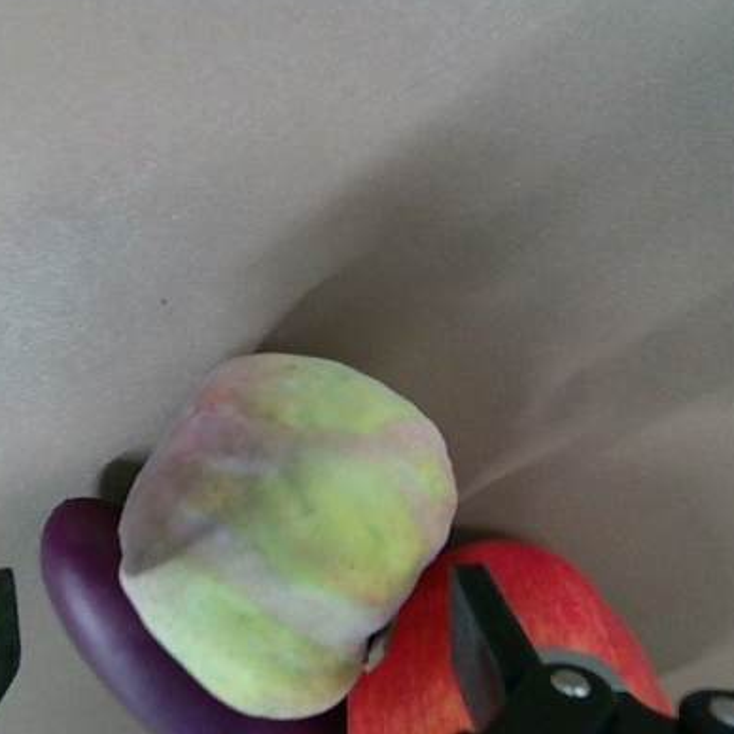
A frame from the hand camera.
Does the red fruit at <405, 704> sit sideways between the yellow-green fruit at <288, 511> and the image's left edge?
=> no
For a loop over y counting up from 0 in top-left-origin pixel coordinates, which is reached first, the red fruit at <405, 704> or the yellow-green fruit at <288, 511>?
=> the yellow-green fruit
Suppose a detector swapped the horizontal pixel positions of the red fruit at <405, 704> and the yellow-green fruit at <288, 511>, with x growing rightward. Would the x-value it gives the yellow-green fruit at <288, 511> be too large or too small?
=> too large
